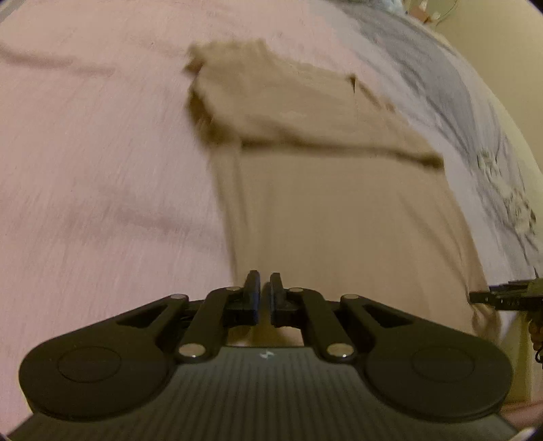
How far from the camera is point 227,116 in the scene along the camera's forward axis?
0.205m

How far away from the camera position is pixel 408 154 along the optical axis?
0.322 m

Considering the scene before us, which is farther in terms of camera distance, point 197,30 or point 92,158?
point 197,30

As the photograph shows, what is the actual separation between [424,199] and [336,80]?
9.80 inches

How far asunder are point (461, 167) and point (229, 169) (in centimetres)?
60.4

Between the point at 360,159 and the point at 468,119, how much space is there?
2.559 ft

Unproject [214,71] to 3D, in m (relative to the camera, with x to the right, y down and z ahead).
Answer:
(-0.062, -0.168, 0.243)

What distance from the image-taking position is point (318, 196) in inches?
8.34

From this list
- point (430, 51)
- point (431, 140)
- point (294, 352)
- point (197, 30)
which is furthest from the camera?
point (430, 51)

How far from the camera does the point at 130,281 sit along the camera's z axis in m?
0.126

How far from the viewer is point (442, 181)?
1.175 feet

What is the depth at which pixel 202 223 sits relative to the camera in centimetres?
16.2

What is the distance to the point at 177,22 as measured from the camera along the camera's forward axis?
28.4 cm

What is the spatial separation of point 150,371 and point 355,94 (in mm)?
454

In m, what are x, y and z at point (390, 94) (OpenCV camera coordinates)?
(0.275, -0.287, 0.472)

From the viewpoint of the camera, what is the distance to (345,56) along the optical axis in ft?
1.533

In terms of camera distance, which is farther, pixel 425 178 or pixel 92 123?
pixel 425 178

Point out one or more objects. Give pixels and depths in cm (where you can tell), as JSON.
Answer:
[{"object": "beige wall", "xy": [491, 40]}, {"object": "tan garment", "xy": [325, 203], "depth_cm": 21.2}, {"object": "pink bed sheet", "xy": [101, 142], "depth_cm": 16.0}, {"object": "thicker band", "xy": [288, 112]}]
